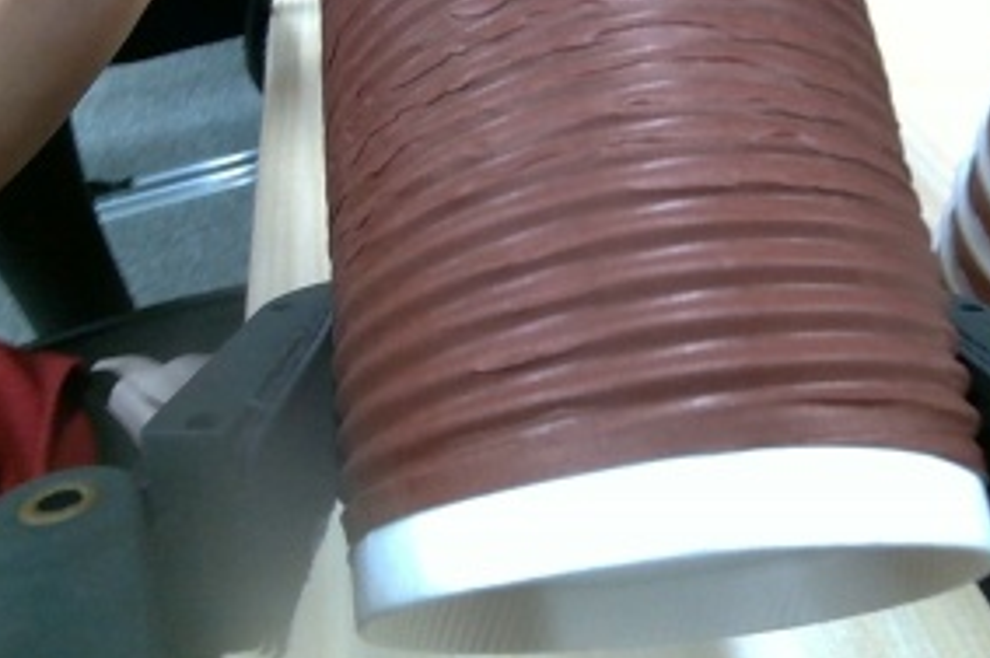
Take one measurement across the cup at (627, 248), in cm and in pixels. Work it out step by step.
Actual size ≈ 5.6 cm
Opposite edges: (334, 263), (924, 233)
Size in pixels = sqrt((924 - 334)^2 + (263 - 233)^2) = 591 px
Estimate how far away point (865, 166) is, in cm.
6.7
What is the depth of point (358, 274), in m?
0.070
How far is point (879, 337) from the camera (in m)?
0.060
